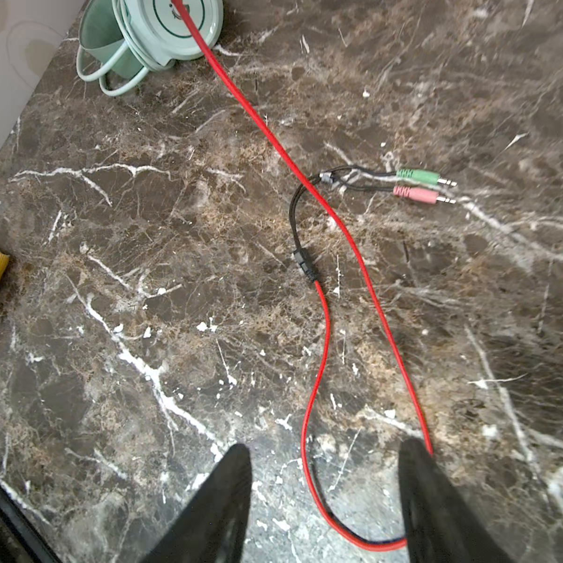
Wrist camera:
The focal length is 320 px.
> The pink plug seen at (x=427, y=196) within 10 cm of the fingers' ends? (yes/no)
no
